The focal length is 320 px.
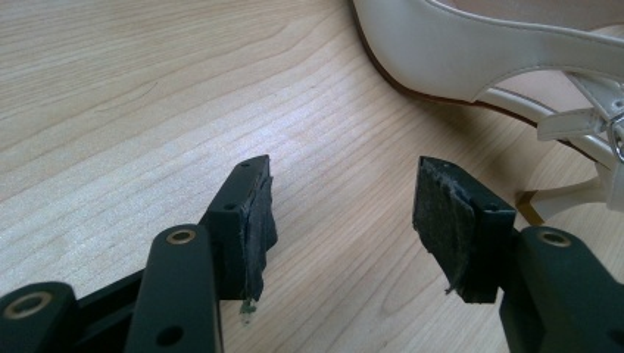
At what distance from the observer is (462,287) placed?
0.077 m

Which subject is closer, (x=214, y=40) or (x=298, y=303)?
(x=298, y=303)

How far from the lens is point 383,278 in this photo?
0.128 metres

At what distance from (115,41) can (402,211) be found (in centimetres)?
13.8

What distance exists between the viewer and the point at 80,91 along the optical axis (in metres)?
0.113

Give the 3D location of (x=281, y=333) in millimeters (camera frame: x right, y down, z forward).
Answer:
(-10, 54, 108)

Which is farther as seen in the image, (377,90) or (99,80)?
(377,90)

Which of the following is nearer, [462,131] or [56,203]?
[56,203]

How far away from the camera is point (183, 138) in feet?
0.394

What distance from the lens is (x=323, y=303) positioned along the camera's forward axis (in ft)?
0.381

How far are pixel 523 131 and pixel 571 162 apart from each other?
1.59 inches

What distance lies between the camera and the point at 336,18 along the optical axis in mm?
172

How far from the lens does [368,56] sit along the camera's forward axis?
171 mm

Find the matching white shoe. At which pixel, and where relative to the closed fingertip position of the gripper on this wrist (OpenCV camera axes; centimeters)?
(499,50), offset (6.1, -5.4, 0.7)

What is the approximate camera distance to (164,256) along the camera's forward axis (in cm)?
6.2

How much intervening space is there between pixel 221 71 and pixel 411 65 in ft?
0.286

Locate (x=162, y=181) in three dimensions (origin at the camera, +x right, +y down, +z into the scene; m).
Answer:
(-0.052, 0.002, 0.112)

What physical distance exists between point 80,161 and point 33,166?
0.041ft

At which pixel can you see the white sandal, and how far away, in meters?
(515,66), 0.117 meters
